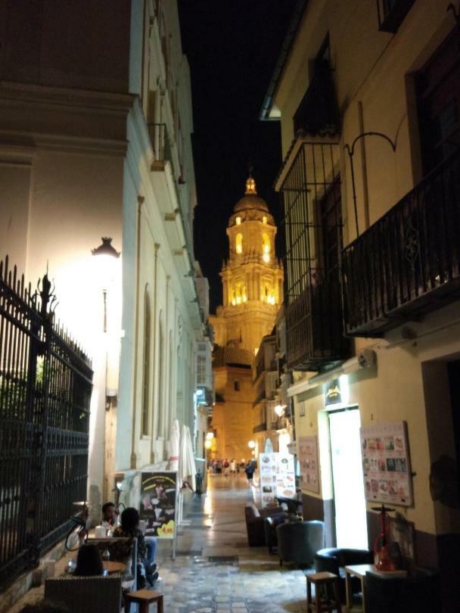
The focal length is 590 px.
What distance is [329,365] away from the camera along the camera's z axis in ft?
38.3

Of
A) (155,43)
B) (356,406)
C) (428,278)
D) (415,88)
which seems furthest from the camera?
(155,43)

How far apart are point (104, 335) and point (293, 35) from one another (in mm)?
9198

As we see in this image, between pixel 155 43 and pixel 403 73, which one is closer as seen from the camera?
pixel 403 73

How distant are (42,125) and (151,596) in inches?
324

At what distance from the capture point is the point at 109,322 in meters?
9.97

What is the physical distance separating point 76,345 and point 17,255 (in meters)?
2.95

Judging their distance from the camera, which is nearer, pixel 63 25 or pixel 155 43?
pixel 63 25

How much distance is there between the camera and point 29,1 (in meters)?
11.6

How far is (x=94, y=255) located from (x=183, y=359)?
17760 mm

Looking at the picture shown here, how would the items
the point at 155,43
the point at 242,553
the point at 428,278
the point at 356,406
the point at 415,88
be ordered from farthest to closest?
the point at 155,43 → the point at 242,553 → the point at 356,406 → the point at 415,88 → the point at 428,278

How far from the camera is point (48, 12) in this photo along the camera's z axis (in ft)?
37.8

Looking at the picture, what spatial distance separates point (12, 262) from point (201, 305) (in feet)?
83.7

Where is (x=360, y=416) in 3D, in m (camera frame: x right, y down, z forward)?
(2.23, 1.88, 10.09)

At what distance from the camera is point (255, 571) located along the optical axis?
11359 mm

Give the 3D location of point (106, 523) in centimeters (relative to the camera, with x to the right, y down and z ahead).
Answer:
(-175, 306, 835)

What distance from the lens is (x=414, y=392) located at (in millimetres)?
8075

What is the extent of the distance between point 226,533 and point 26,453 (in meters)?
12.6

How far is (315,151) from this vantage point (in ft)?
39.8

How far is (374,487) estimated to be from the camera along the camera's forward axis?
921cm

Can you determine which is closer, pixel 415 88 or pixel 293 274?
pixel 415 88

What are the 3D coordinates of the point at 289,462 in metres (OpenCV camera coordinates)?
(1.94, 5.10, 19.26)

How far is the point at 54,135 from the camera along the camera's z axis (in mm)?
10867
